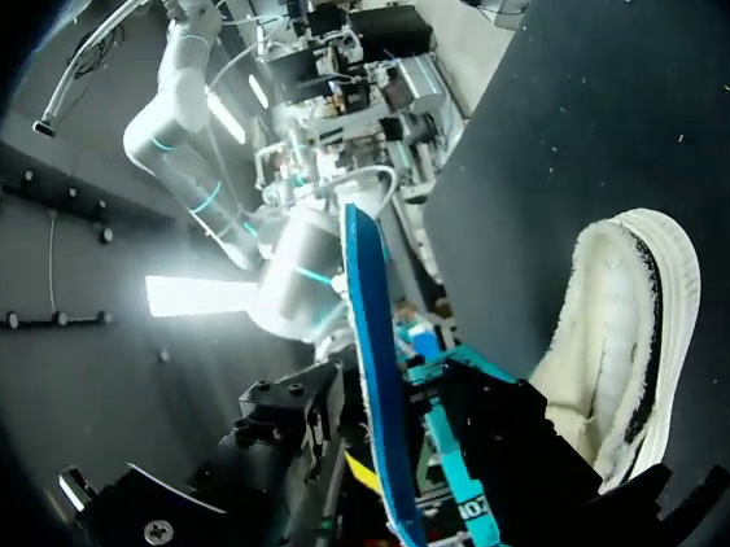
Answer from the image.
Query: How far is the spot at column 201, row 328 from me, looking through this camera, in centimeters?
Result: 288.2 cm.
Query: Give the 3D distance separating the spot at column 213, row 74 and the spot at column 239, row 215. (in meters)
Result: 5.102 m.
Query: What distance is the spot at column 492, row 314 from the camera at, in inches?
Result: 16.0 in.
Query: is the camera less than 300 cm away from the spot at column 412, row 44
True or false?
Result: True.
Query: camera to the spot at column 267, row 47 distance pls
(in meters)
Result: 3.519 m.
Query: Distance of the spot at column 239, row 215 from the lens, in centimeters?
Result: 59.8 cm.
